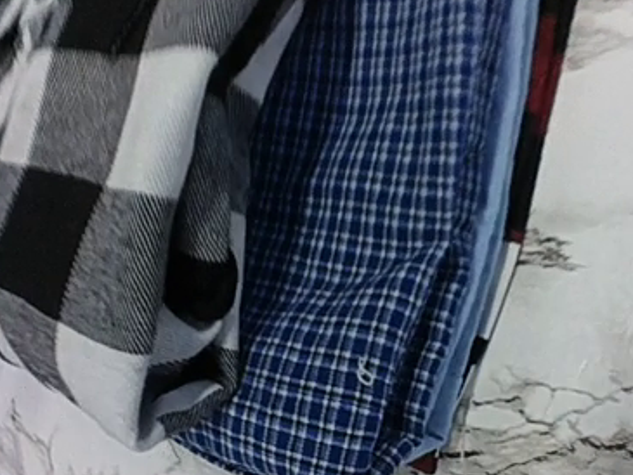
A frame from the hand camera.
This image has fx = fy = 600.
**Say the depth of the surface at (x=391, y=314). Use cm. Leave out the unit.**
15

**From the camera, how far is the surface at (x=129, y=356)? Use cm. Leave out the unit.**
13

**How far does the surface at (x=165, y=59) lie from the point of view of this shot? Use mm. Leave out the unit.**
137

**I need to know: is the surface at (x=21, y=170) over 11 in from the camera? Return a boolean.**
false

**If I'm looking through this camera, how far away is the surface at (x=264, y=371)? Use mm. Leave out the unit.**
155

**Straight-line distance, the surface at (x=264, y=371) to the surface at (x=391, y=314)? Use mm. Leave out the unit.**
37

